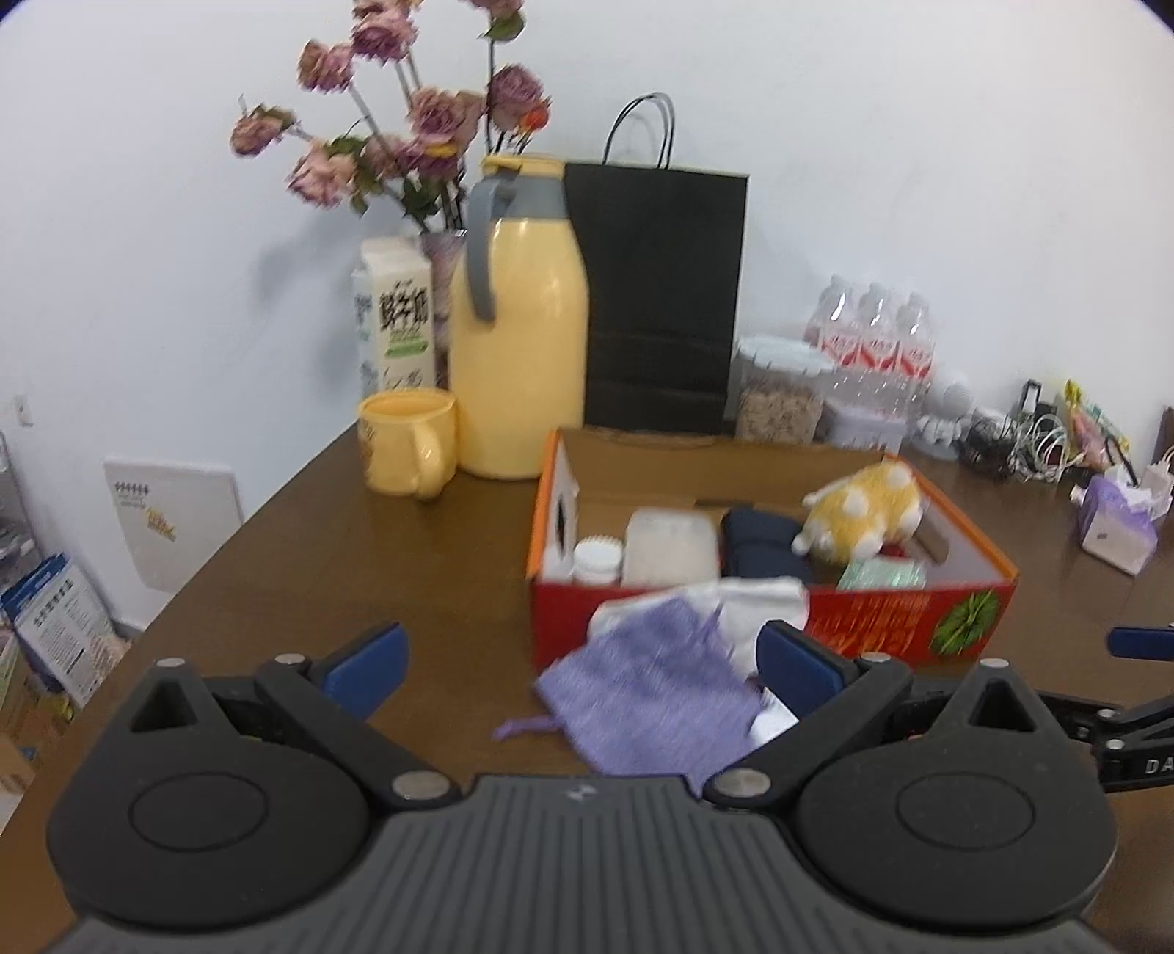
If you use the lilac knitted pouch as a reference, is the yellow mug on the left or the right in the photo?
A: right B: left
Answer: B
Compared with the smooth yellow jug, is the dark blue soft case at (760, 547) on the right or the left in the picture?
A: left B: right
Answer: B
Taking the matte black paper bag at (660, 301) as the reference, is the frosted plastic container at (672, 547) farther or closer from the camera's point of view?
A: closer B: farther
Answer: A
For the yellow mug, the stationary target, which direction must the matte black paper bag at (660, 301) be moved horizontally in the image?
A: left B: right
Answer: A
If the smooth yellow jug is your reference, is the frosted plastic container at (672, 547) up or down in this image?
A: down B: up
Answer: A
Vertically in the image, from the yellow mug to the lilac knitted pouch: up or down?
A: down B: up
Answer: A
